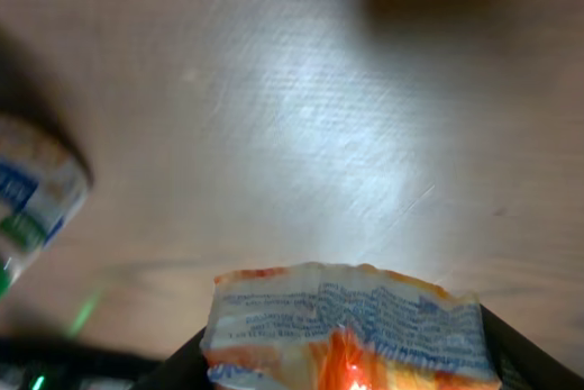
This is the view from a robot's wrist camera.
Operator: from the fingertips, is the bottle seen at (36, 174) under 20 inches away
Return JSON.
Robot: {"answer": true}
